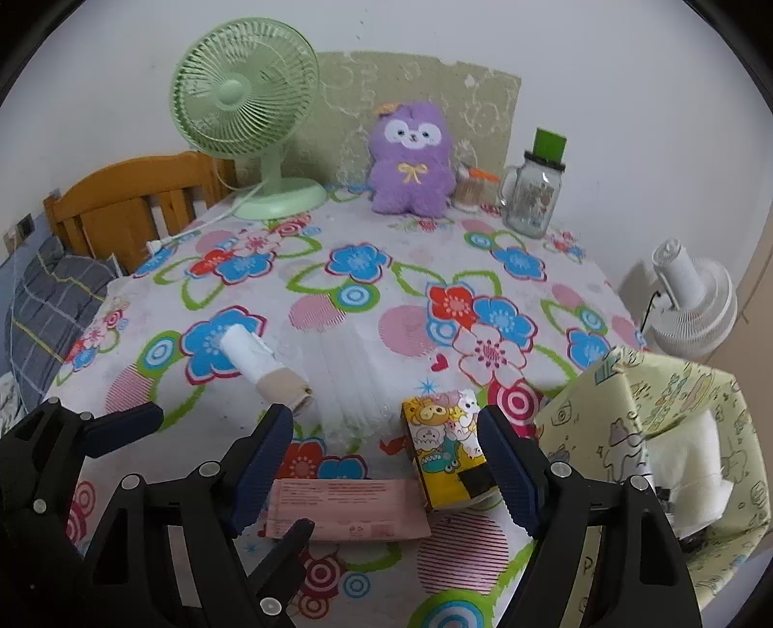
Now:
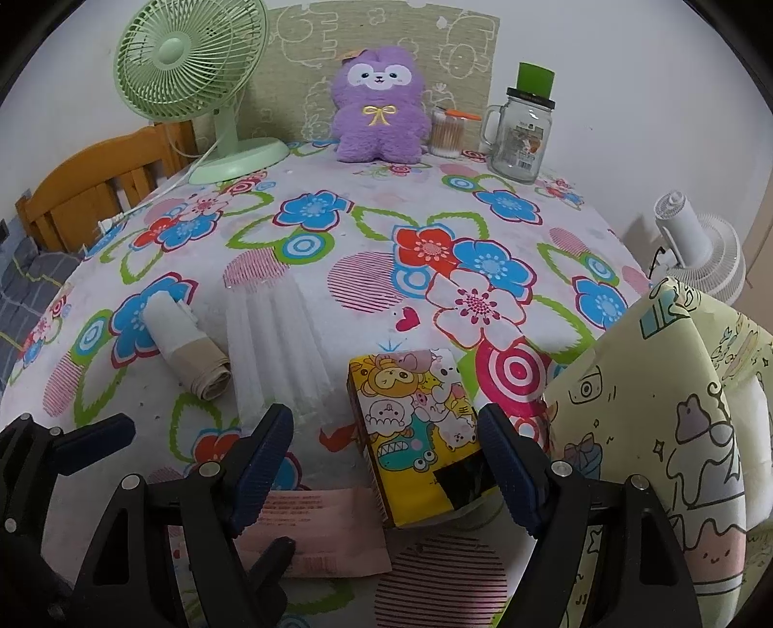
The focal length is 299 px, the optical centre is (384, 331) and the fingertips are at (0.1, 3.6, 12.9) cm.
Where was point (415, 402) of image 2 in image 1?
[447, 428]
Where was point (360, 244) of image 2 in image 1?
[400, 298]
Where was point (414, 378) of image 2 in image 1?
[447, 411]
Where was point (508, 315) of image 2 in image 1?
[513, 361]
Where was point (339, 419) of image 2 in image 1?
[394, 433]
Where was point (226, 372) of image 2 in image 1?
[308, 396]
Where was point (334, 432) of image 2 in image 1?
[390, 441]
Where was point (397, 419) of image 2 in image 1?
[434, 440]
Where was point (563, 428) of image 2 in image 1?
[546, 442]
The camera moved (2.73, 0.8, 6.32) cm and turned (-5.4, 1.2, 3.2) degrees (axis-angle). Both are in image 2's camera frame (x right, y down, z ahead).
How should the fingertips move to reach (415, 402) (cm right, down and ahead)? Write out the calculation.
In image 1: (447, 428)
Lens distortion: too large to triangulate
Depth ≈ 11.8 cm
Right of the camera = (x − centre x) × depth / focal length = (415 − 384) × 11.8 / 299 = 1.2 cm
Down from the camera = (y − centre y) × depth / focal length = (402 − 331) × 11.8 / 299 = 2.8 cm
From the fingertips = (right, down, depth) − fingertips = (1.2, 2.8, 11.8) − (0.1, 3.6, 12.9) = (1.1, -0.8, -1.1) cm
Between the fingers? maybe
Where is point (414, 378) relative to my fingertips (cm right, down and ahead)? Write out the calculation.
In image 1: (447, 411)
Lens distortion: too large to triangulate
Depth ≈ 12.6 cm
Right of the camera = (x − centre x) × depth / focal length = (414 − 384) × 12.6 / 299 = 1.3 cm
Down from the camera = (y − centre y) × depth / focal length = (378 − 331) × 12.6 / 299 = 2.0 cm
From the fingertips = (right, down, depth) − fingertips = (1.3, 2.0, 12.6) − (0.1, 3.6, 12.9) = (1.2, -1.6, -0.3) cm
Between the fingers? maybe
